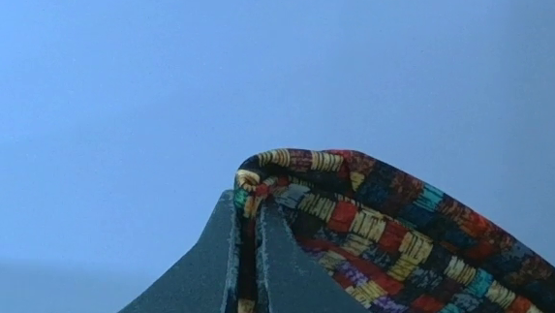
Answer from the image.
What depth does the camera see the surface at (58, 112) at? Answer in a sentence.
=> It's about 57.4 centimeters away.
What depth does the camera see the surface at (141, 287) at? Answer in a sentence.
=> It's about 65.3 centimeters away.
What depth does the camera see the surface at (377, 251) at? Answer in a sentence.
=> It's about 17.2 centimeters away.
